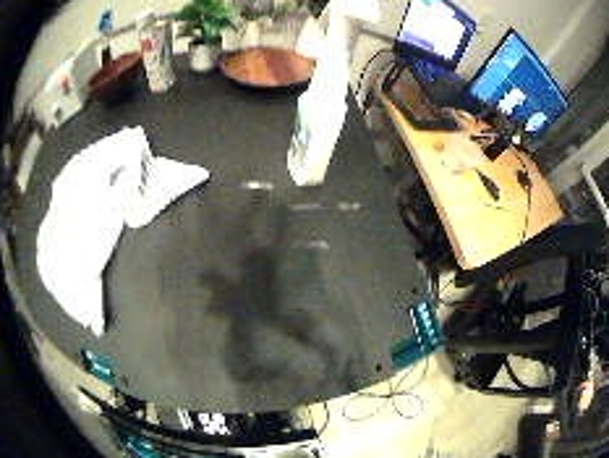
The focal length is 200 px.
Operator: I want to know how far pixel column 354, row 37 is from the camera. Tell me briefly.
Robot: Roughly 13 cm.
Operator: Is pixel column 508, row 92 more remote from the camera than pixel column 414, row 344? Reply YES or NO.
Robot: YES.
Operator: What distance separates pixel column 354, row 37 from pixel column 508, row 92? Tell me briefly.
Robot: My estimate is 105 cm.
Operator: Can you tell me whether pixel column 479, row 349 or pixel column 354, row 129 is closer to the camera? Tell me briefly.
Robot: It looks like pixel column 354, row 129 is nearer.
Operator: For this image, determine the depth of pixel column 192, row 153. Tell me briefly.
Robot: Estimated at 33 cm.
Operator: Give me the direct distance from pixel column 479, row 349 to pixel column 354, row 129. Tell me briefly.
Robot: Just about 106 cm.
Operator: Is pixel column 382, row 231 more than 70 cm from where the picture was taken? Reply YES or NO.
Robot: NO.
